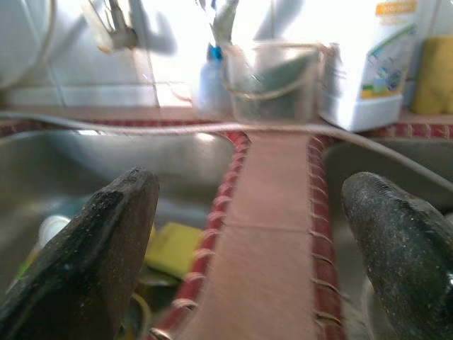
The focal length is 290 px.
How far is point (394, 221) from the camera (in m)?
0.07
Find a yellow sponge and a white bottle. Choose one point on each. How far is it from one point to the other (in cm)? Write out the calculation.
Yellow sponge: at (168, 254), depth ≈ 35.1 cm
White bottle: at (369, 57), depth ≈ 27.9 cm
Difference across the image ≈ 30.2 cm
Depth difference = 35.1 − 27.9 = 7.2 cm
Total distance = √(difference across the image² + depth difference²) = √(30.2² + 7.2²) = 31.0 cm
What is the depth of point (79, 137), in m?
0.43
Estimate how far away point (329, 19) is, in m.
0.35
